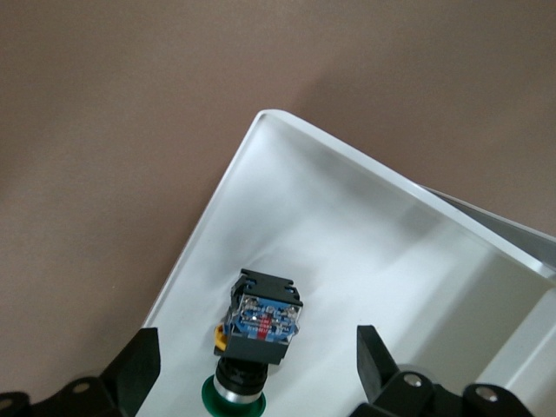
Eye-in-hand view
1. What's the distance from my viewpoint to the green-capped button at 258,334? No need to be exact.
19 cm
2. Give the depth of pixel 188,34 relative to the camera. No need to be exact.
22 cm
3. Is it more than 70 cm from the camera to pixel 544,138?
no
